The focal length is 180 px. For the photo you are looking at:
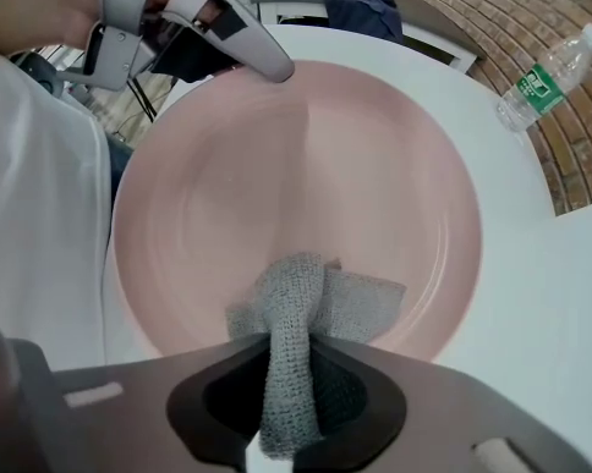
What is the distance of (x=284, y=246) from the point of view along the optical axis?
0.403 ft

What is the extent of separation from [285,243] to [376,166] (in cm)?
9.2

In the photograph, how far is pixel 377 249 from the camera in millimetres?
115

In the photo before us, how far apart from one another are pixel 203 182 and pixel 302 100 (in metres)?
0.112

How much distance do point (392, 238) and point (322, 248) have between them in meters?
0.047

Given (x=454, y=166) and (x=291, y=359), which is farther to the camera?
(x=454, y=166)

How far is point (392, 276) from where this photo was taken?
0.351 feet

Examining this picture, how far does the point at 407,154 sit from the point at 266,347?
0.166m

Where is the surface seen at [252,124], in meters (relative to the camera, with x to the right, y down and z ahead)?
(-0.037, -0.098, 0.144)

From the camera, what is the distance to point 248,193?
13.2cm

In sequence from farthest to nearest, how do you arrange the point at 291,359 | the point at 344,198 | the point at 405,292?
the point at 344,198 > the point at 405,292 > the point at 291,359

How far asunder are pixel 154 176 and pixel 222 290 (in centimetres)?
10.6

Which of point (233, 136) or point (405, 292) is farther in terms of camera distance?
point (233, 136)

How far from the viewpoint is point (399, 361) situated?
2.41 inches

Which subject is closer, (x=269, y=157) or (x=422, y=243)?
(x=422, y=243)

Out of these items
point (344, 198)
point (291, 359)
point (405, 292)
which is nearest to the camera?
point (291, 359)

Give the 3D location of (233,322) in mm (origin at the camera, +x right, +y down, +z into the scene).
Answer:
(-44, 61, 119)

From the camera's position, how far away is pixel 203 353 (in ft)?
0.224

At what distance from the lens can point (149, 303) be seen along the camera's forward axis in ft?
0.362

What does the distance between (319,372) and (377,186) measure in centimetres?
12.6

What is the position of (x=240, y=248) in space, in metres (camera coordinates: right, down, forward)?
(-0.038, 0.008, 0.122)

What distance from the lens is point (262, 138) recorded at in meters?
0.144

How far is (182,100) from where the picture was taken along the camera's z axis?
0.116 metres
